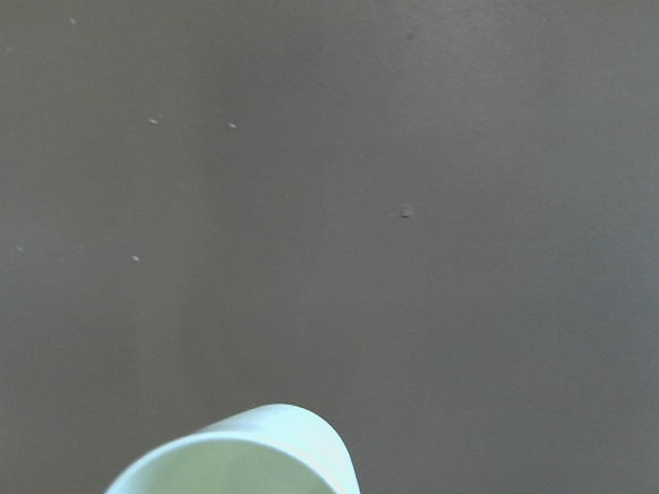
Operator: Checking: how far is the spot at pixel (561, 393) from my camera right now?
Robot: Its depth is about 9.6 in.
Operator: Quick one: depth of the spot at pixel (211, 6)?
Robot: Approximately 11.7 in.
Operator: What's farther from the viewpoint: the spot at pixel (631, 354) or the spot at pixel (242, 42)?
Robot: It would be the spot at pixel (242, 42).
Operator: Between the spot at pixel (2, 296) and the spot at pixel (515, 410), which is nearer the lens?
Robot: The spot at pixel (515, 410) is closer.
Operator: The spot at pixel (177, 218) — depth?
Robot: Looks like 11.2 in.
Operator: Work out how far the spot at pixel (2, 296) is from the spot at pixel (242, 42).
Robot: That's roughly 7.8 in.
